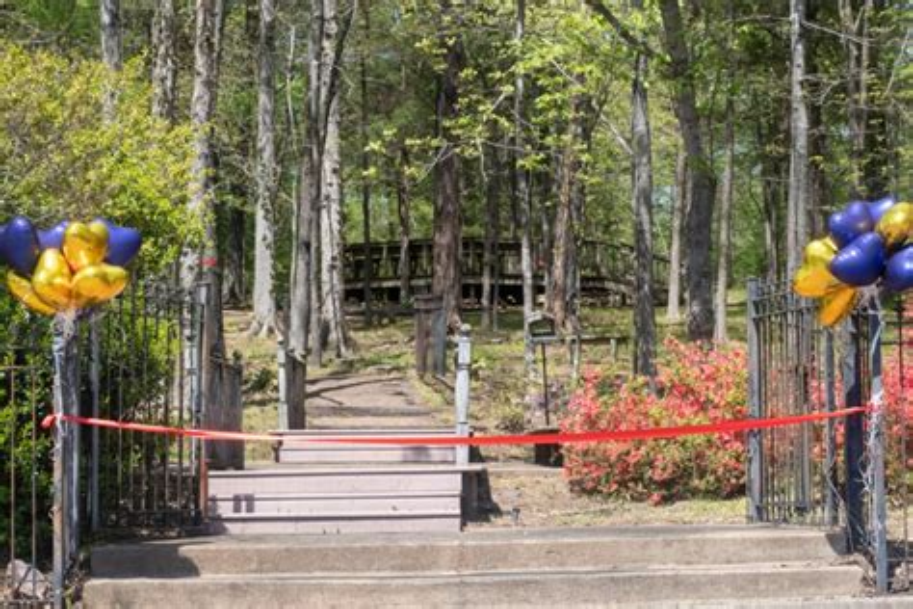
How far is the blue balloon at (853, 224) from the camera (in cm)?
726.6
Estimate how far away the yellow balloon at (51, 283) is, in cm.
689.5
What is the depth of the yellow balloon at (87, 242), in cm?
697.7
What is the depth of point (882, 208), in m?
7.268
